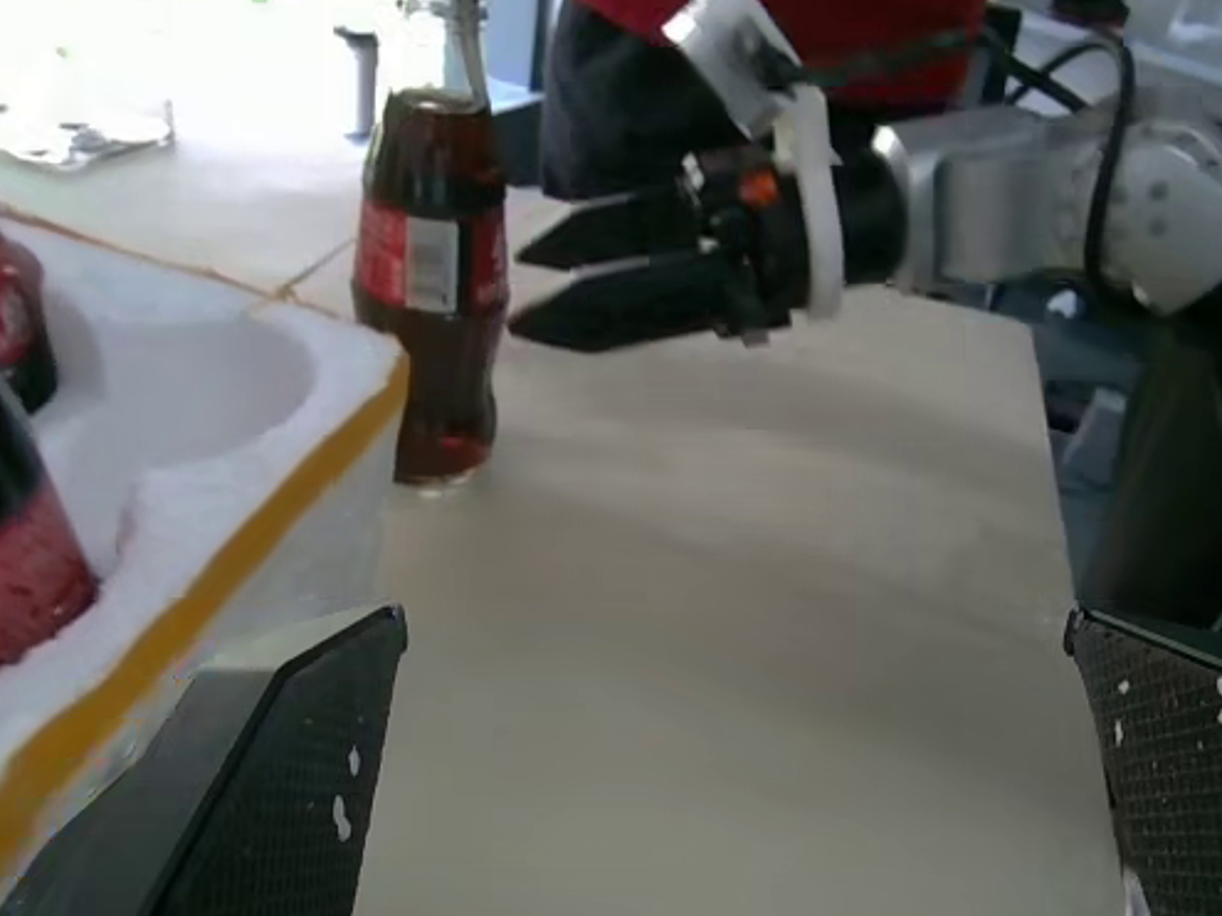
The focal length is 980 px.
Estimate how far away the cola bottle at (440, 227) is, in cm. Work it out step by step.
Real size ≈ 5.1 cm
Endpoints: (361, 227), (502, 227)
Size in pixels = 502 - 361 = 141 px
Distance from the camera = focal length × real size / size in pixels = 980 × 5.1 / 141 = 35.4 cm
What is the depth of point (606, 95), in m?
0.80
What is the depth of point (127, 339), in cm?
25.8
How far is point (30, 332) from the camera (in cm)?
24.7
